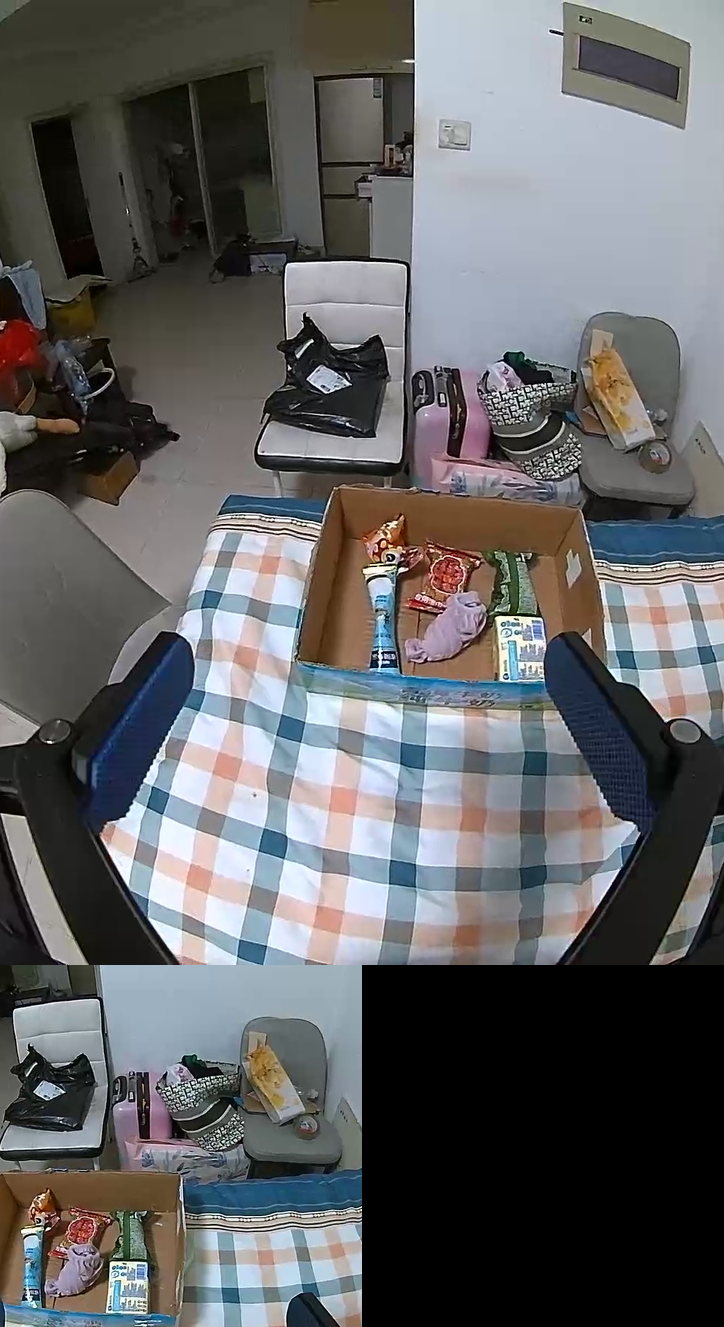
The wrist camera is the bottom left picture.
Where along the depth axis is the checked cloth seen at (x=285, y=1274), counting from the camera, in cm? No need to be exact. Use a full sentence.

The distance between the lens and the checked cloth seen at (x=285, y=1274) is 55 centimetres.

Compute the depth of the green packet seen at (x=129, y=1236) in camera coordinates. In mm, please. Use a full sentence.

The depth of the green packet seen at (x=129, y=1236) is 557 millimetres.

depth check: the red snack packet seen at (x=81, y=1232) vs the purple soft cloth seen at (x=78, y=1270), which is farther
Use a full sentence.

Between the red snack packet seen at (x=81, y=1232) and the purple soft cloth seen at (x=78, y=1270), the greater distance from the camera belongs to the red snack packet.

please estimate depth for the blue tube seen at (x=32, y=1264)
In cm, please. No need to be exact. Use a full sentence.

In this image, the depth of the blue tube seen at (x=32, y=1264) is roughly 55 centimetres.

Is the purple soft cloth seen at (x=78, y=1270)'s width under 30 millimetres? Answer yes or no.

no

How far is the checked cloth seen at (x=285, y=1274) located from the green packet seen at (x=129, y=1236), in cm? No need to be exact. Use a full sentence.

The distance separating the checked cloth seen at (x=285, y=1274) and the green packet seen at (x=129, y=1236) is roughly 28 centimetres.

